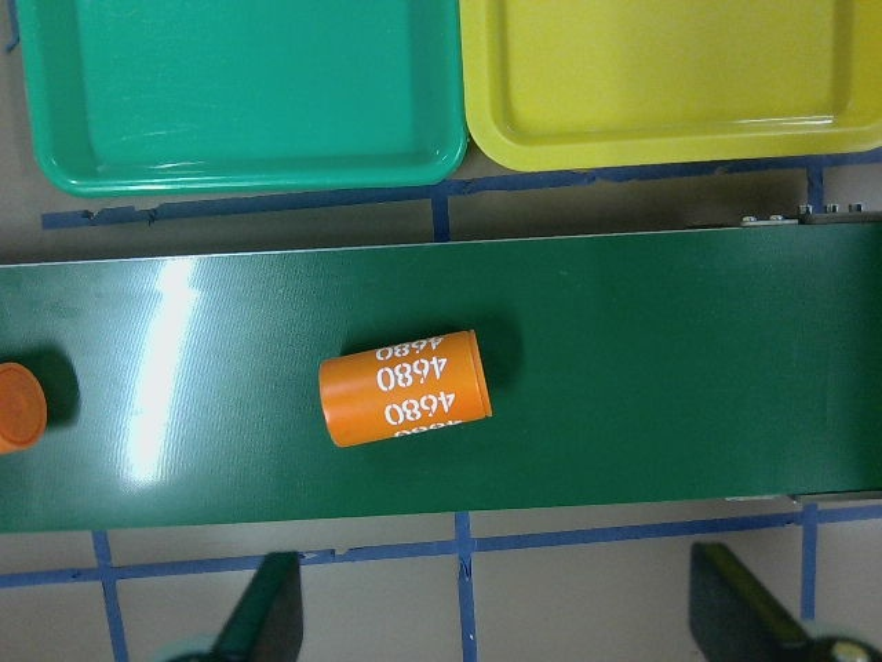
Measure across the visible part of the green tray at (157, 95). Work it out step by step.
True size ~ 24.9 cm
Edges: (29, 97), (460, 97)
Size in pixels = 460 - 29 = 431 px
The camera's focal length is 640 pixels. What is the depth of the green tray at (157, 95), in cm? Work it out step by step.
Distance = focal length * true size / size in pixels = 640 * 24.9 / 431 = 37.0 cm
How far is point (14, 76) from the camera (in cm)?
38.6
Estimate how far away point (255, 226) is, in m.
0.40
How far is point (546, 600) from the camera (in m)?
0.44
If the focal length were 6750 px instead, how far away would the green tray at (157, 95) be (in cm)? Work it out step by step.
Distance = focal length * true size / size in pixels = 6750 * 24.9 / 431 = 390.0 cm
